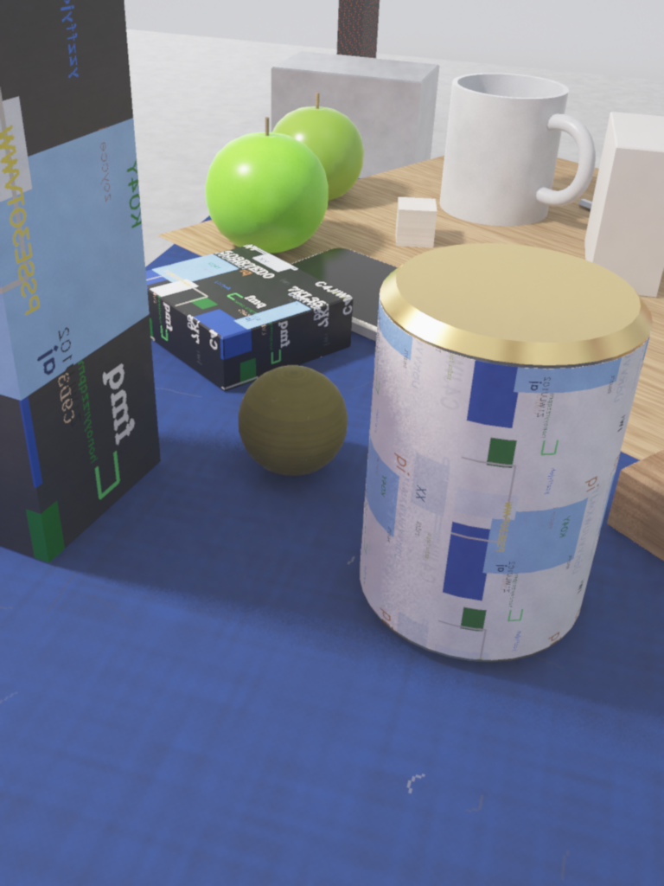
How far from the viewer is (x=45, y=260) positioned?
269mm

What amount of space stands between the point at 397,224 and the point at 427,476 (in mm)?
356

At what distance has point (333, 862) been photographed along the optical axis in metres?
0.224

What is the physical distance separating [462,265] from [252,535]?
127mm

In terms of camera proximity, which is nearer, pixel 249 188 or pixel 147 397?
pixel 147 397

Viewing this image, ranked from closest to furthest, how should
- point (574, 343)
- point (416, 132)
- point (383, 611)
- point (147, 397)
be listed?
point (574, 343)
point (383, 611)
point (147, 397)
point (416, 132)

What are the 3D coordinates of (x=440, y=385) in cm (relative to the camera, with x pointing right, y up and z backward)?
(2.8, 1.5, -23.1)

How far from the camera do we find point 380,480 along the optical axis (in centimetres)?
26.6

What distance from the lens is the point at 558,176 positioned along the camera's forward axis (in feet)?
2.331

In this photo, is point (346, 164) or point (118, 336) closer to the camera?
point (118, 336)

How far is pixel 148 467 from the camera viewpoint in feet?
1.167

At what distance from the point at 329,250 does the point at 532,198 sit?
0.157m

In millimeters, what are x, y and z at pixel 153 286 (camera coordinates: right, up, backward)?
(-86, 75, -439)

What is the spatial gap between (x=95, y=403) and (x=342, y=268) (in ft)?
0.784

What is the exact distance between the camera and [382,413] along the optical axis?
0.256 metres

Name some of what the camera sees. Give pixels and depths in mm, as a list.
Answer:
- can (494,443): 233 mm
- ball (292,420): 332 mm

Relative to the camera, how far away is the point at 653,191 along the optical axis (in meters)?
0.488

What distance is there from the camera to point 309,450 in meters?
0.337
